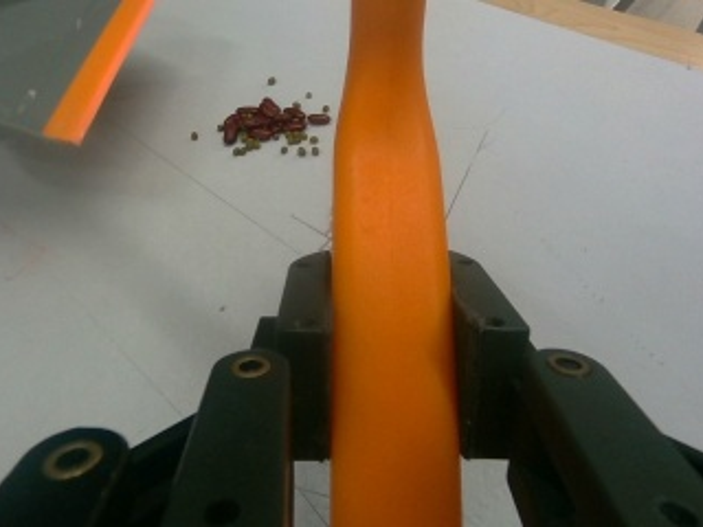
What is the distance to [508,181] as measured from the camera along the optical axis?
0.276 m

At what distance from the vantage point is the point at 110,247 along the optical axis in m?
0.249

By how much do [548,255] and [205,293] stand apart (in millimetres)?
171

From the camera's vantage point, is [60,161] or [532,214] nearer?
[532,214]

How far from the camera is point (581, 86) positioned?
13.04 inches

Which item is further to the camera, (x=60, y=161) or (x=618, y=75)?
(x=618, y=75)

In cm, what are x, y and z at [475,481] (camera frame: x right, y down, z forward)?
(4.6, 8.2, 18.0)

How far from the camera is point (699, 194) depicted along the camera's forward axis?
0.874 feet

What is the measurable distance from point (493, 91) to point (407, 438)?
0.304 metres

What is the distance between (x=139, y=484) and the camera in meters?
0.061

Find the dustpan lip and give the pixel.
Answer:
(99,66)

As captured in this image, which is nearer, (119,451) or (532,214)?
(119,451)

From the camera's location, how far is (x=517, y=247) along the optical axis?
0.246 metres

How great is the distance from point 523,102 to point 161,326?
0.265 m

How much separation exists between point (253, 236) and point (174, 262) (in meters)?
0.043

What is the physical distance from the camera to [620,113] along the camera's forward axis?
31.2cm

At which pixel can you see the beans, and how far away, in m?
[269, 121], 0.303 m

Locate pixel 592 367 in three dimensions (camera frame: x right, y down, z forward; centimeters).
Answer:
(3.5, 1.5, 7.1)

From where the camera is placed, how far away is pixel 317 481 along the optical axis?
18.2 centimetres
